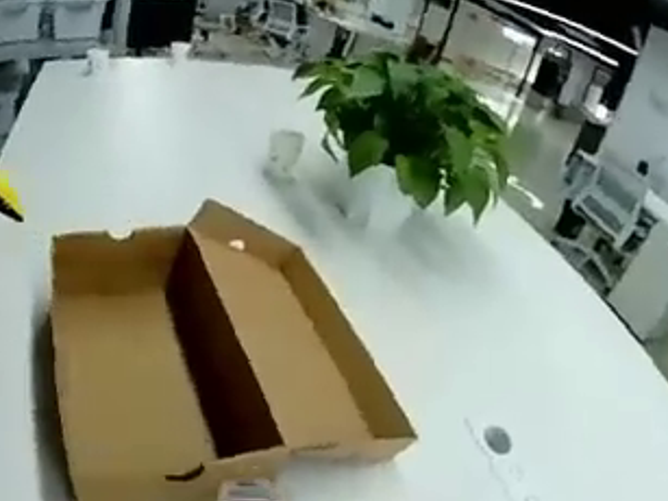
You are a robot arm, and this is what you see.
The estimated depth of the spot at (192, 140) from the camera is 92.5cm.
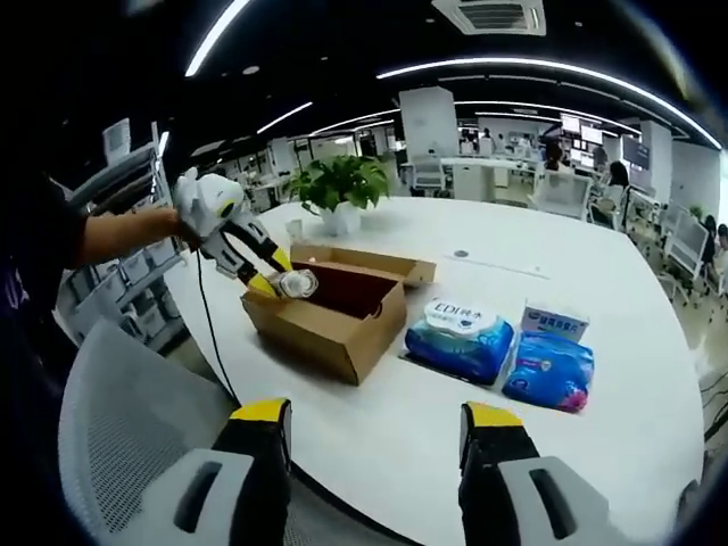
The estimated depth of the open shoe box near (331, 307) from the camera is 50.4cm.
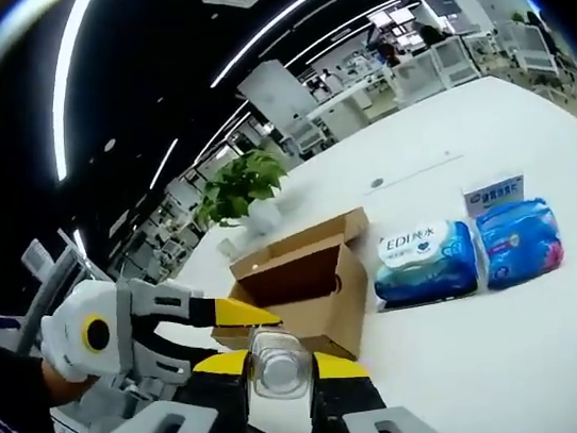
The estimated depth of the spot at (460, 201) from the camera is 32.6cm.
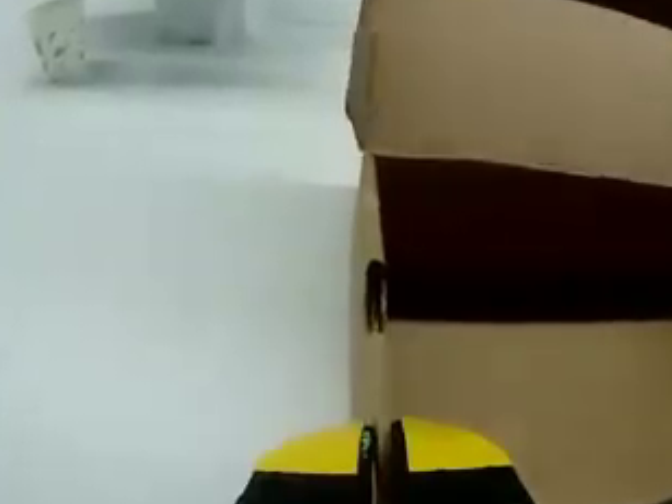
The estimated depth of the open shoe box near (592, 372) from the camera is 21.3cm.
